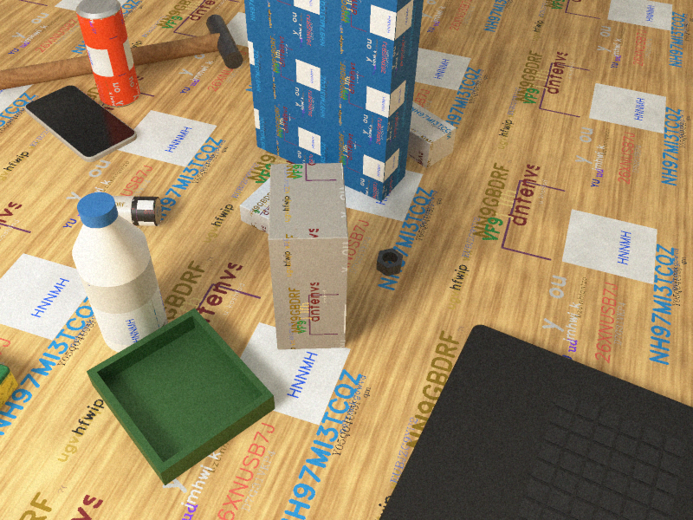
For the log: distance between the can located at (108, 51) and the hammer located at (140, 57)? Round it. 0.12m
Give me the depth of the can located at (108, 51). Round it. 0.89m
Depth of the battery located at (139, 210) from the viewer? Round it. 0.78m
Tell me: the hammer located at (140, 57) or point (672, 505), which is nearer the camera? point (672, 505)
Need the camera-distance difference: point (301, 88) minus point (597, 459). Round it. 0.19m
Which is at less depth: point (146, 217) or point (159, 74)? point (146, 217)
